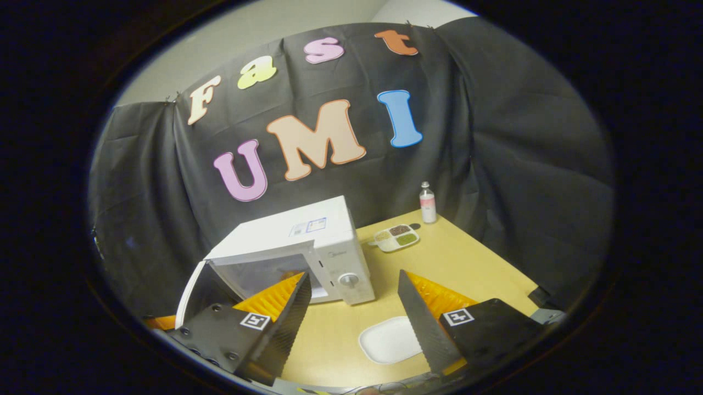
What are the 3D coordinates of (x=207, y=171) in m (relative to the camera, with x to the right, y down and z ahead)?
(-0.815, -0.196, 0.730)

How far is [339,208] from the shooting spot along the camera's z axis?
516 millimetres

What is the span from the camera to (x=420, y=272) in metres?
0.492

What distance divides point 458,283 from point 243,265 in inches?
28.27

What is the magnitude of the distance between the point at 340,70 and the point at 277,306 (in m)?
0.965

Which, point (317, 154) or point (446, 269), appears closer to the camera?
point (446, 269)

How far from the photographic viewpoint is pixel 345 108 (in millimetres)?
695

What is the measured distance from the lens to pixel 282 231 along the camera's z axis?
440mm

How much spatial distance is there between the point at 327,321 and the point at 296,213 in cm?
39.7

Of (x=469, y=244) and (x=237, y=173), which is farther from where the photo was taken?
(x=237, y=173)

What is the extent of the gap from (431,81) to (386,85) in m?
0.288

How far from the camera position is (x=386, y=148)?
789 mm

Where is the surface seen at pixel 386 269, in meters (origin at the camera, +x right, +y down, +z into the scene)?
(0.118, 0.262, 0.554)

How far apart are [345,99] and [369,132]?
0.703 feet

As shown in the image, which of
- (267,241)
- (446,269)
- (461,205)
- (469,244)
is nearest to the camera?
(267,241)

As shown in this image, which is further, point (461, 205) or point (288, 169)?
point (461, 205)

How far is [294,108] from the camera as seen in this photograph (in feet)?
2.201

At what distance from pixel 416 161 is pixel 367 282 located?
690 mm

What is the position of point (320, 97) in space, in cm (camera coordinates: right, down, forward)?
(-14.6, -54.2, 66.3)

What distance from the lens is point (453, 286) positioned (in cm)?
38.5

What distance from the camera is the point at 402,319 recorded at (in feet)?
1.105

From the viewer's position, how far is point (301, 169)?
76.9cm

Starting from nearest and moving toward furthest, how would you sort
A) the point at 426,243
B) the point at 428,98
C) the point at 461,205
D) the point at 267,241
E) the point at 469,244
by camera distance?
the point at 267,241, the point at 469,244, the point at 426,243, the point at 428,98, the point at 461,205
